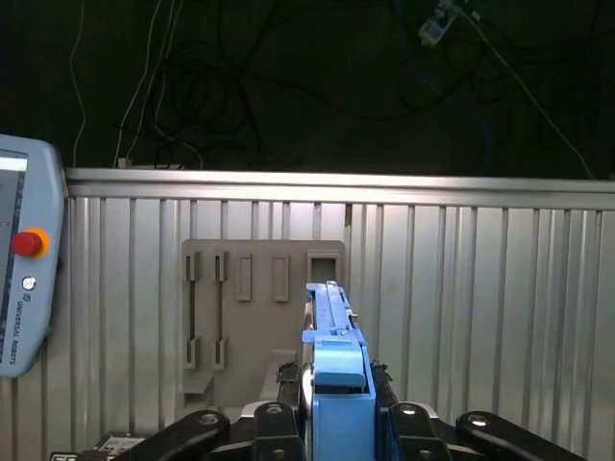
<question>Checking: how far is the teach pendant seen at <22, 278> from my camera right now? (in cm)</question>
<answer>About 45.7 cm from the camera.</answer>
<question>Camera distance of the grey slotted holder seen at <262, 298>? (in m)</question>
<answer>About 0.481 m.</answer>
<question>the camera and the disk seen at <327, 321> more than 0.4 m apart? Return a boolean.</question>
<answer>false</answer>
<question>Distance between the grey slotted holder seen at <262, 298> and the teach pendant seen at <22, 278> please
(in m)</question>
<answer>roughly 0.292 m</answer>
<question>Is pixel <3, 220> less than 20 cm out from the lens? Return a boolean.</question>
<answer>false</answer>
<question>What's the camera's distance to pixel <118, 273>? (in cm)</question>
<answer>Its depth is about 49.3 cm.</answer>
